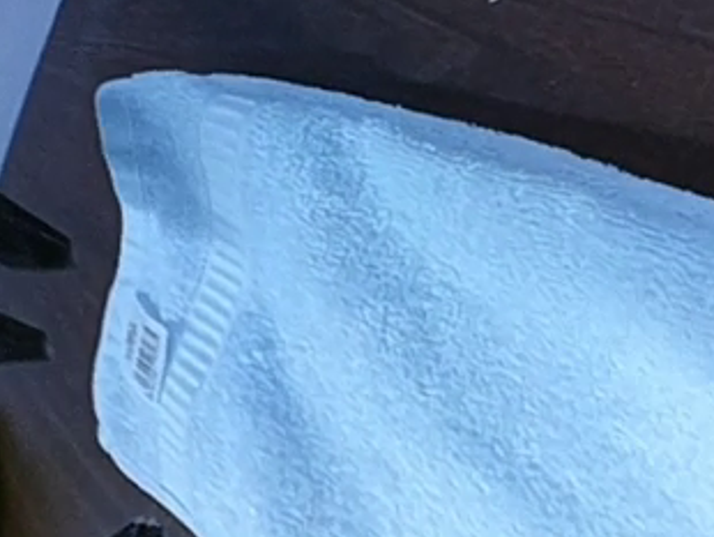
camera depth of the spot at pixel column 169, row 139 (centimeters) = 29
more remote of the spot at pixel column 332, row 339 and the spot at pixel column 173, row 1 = spot at pixel column 173, row 1
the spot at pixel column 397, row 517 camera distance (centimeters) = 21
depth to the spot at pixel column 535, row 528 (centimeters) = 17
